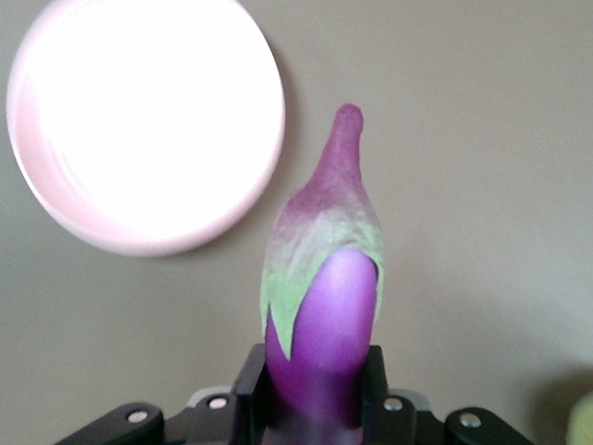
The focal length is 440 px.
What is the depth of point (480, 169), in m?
0.322
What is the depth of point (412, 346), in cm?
32.1
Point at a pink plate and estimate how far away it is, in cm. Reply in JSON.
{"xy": [147, 101], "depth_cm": 32.4}
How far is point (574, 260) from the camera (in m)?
0.317
